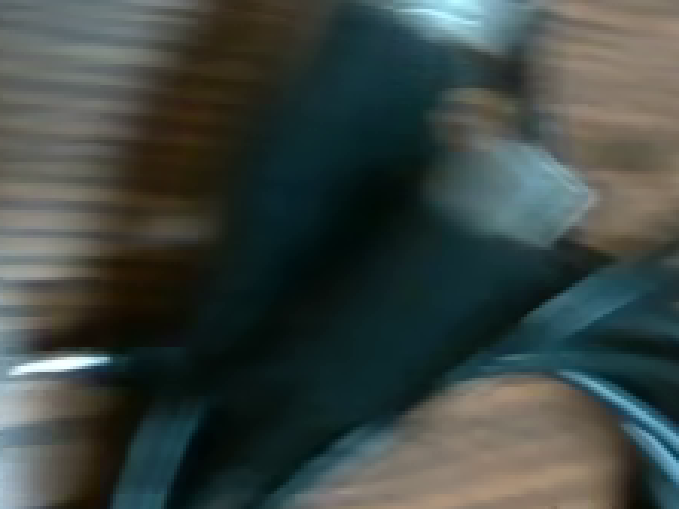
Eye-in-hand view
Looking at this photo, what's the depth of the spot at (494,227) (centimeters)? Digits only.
9.2
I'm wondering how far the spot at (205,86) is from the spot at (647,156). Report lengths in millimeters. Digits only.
69
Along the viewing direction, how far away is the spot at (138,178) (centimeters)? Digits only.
11.6
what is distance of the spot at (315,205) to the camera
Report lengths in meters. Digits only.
0.092
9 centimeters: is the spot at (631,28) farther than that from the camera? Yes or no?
Yes
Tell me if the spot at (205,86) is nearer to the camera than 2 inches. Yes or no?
No
